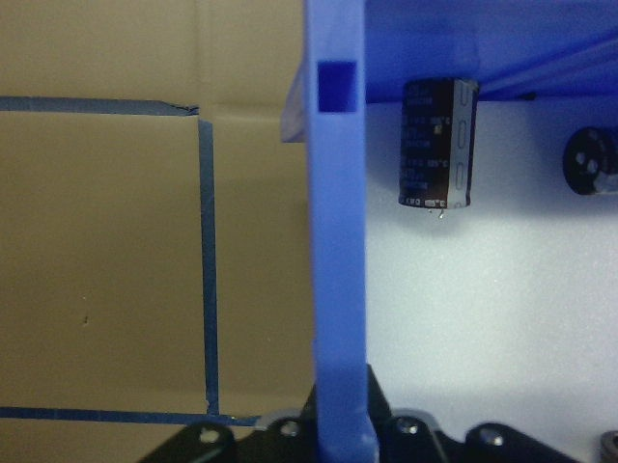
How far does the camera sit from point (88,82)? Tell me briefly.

The depth is 31.0 cm.

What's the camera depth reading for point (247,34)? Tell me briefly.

Around 30.3 cm.

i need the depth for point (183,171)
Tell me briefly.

The depth is 32.0 cm.

